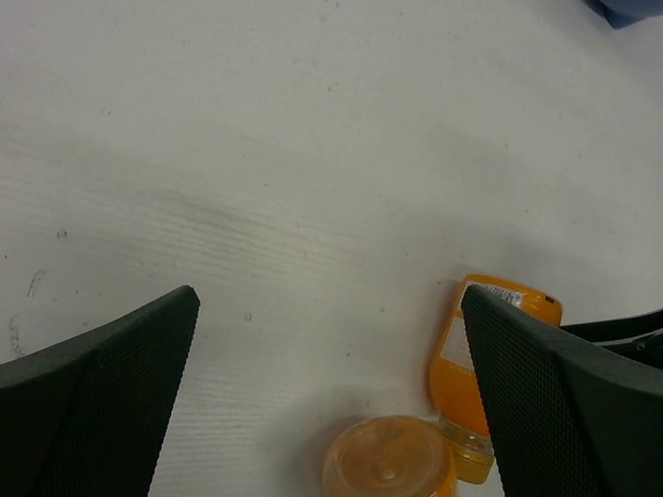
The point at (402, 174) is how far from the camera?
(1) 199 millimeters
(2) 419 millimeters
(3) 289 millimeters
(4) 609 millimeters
3
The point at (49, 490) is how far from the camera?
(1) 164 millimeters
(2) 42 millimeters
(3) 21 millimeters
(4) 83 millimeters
4
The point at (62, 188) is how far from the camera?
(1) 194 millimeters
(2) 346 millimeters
1
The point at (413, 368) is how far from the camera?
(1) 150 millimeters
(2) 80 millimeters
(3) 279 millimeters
3
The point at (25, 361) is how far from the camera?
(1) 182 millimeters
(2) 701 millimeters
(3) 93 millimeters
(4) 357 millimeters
3
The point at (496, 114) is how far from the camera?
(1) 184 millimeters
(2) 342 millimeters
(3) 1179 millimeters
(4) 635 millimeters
2
